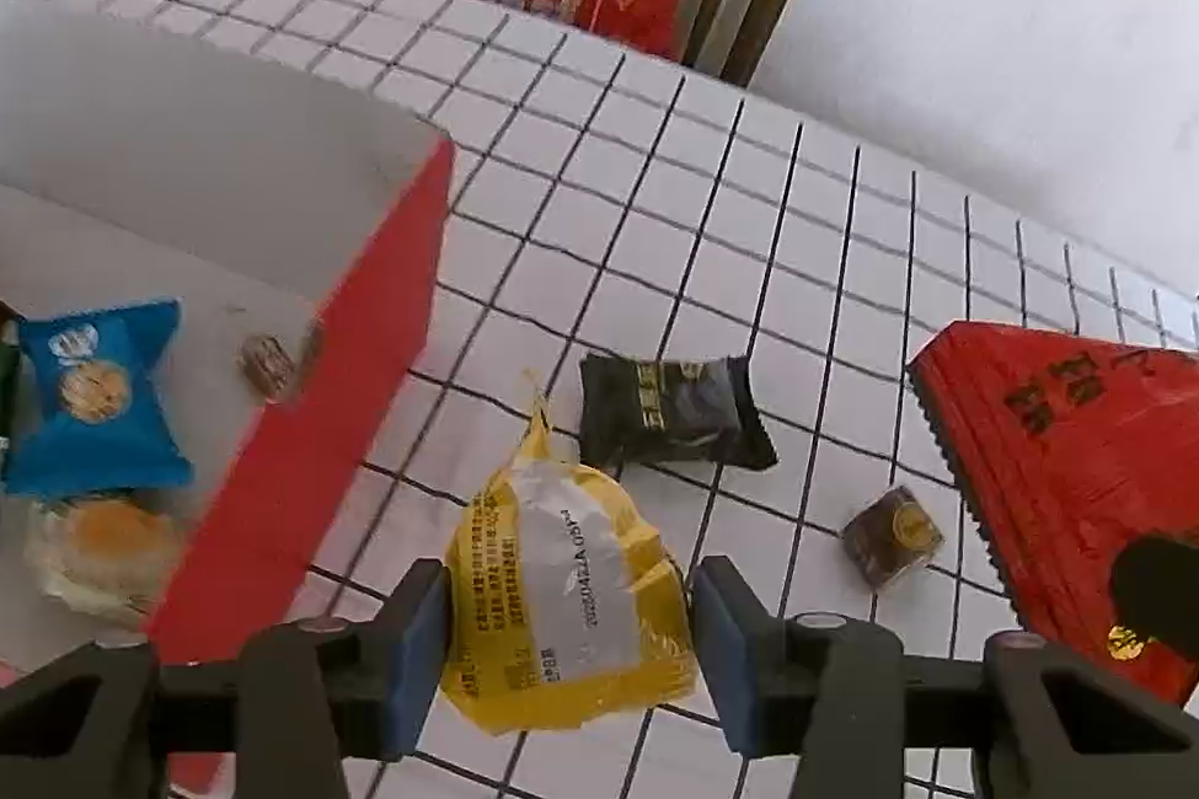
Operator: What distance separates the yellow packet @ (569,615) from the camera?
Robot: roughly 13.2 cm
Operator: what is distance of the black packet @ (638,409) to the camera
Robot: roughly 34.5 cm
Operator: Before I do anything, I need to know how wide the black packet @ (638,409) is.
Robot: roughly 3.9 cm
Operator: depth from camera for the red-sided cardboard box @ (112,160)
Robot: roughly 35.0 cm
